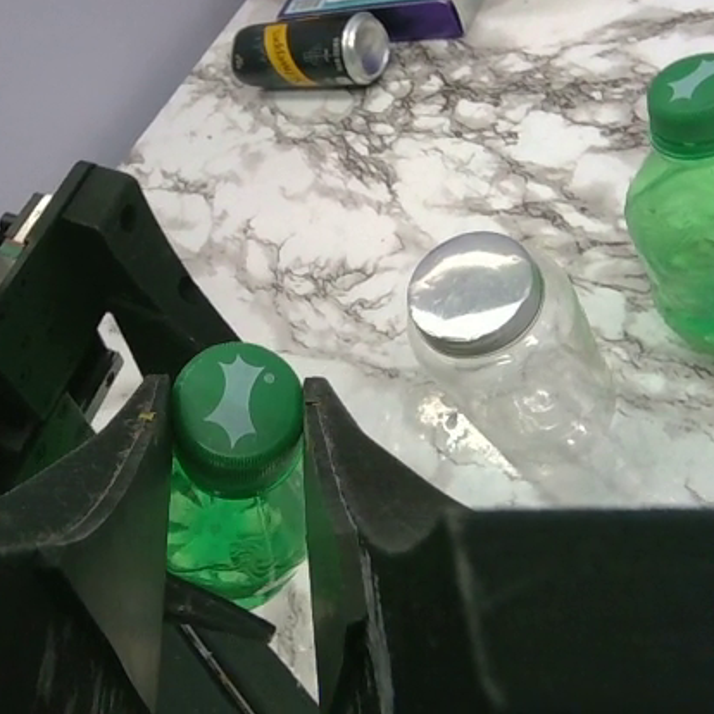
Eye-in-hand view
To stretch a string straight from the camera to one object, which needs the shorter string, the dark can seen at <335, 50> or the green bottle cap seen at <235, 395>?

the green bottle cap

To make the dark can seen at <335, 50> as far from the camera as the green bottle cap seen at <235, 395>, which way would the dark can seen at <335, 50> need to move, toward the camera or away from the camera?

toward the camera

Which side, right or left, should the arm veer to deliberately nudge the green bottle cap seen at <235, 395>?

left

